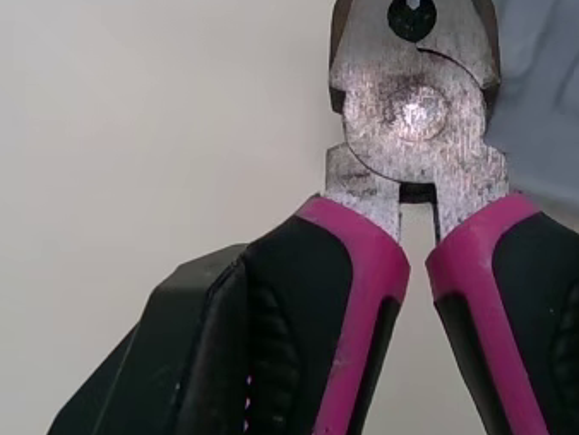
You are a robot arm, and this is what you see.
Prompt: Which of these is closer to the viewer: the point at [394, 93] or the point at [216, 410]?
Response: the point at [216, 410]

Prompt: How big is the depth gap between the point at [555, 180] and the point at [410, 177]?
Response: 13.6 centimeters

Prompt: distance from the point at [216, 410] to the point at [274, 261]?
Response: 2.3 centimeters

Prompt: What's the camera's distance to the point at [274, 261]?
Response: 8.6 centimeters

